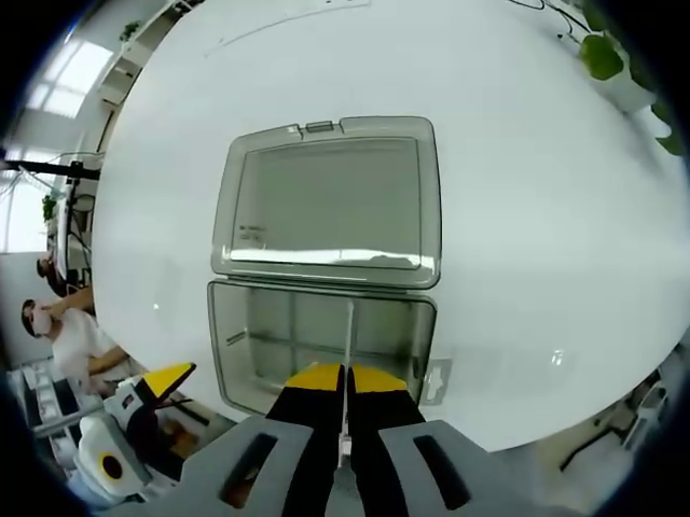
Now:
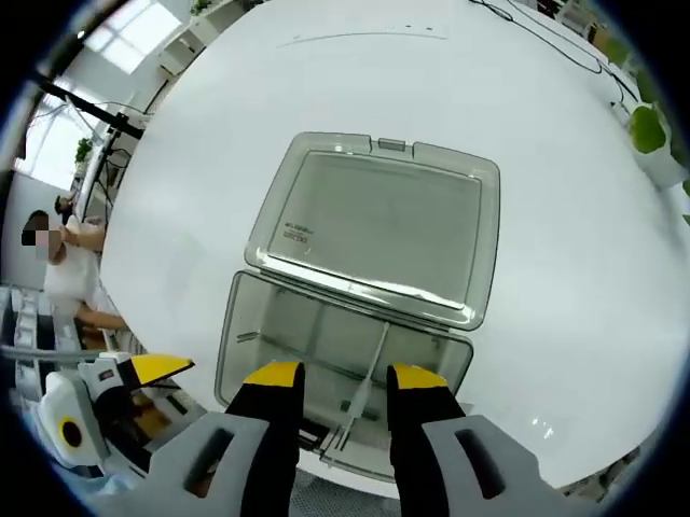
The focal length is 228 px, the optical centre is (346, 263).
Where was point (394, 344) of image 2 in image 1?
[363, 316]
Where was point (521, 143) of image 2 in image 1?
[459, 92]
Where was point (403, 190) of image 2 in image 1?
[340, 167]
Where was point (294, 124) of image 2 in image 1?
[232, 128]
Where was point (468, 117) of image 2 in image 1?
[399, 78]
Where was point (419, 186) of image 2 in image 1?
[355, 159]
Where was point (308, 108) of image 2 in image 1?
[242, 109]
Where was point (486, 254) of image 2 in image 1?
[433, 210]
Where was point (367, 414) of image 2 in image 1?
hidden
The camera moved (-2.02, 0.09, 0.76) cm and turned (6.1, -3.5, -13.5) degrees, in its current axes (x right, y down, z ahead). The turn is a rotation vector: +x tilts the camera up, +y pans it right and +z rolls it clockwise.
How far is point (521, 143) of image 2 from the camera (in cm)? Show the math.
Same point in image 1: (459, 92)
Lens distortion: too large to triangulate
Depth ≈ 14.6 cm
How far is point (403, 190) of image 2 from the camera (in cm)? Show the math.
Same point in image 1: (340, 167)
Lens distortion: too large to triangulate
Depth ≈ 14.5 cm
